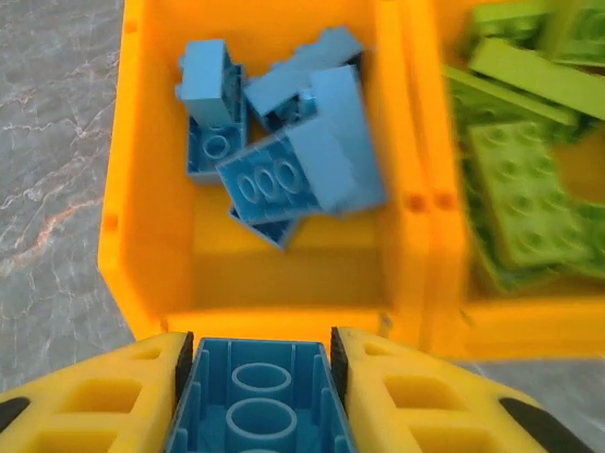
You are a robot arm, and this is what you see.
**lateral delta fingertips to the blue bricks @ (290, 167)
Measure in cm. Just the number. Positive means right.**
1.2

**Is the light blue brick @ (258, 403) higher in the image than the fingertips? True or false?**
false

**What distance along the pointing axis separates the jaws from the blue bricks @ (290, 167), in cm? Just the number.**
9.8

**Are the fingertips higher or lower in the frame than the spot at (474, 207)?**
lower

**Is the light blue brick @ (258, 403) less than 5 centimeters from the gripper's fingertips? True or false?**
true

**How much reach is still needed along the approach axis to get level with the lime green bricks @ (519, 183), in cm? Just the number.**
9.6

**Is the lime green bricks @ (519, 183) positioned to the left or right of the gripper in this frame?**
right

